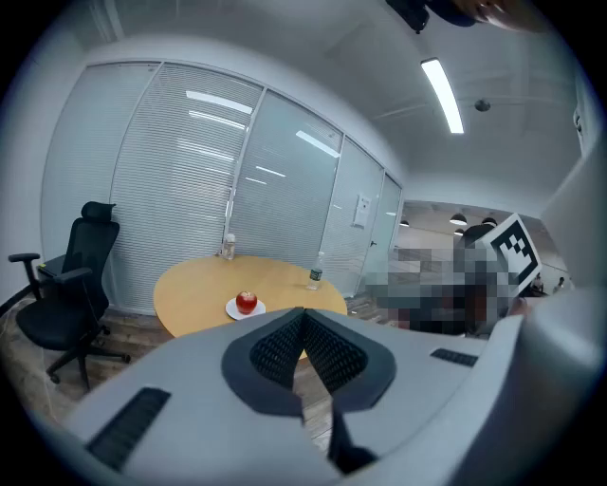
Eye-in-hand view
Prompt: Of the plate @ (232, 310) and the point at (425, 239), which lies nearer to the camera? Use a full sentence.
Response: Between the point at (425, 239) and the plate @ (232, 310), the nearer to the camera turns out to be the plate @ (232, 310).

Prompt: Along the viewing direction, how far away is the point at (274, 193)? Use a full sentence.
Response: In this image, the depth of the point at (274, 193) is roughly 1.30 metres.

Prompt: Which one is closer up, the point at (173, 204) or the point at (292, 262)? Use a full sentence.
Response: Of the point at (173, 204) and the point at (292, 262), the shallower in depth is the point at (173, 204).

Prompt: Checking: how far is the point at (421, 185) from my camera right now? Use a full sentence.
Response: The estimated depth of the point at (421, 185) from the camera is 2.64 metres.

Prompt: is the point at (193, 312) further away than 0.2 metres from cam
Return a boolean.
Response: true

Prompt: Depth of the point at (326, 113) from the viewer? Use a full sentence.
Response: The scene depth at the point at (326, 113) is 1.44 metres.

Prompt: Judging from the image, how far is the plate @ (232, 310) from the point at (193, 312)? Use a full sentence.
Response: Measured in 3D, the distance from the plate @ (232, 310) to the point at (193, 312) is 0.14 metres.

